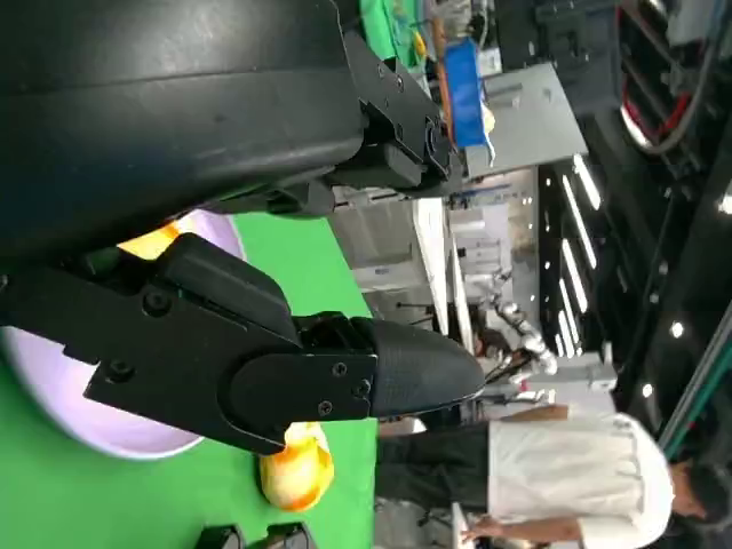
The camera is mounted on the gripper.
- Judge whether point <231, 228> lies more than 70 cm away from the camera.
- Nope.
- What is the depth value of the plate at <79, 416>? Tell me briefly.
- Maybe 21.5 cm.
- How far off is point <150, 525> from whoever took this picture? Tell me briefly.
- Around 26.8 cm.
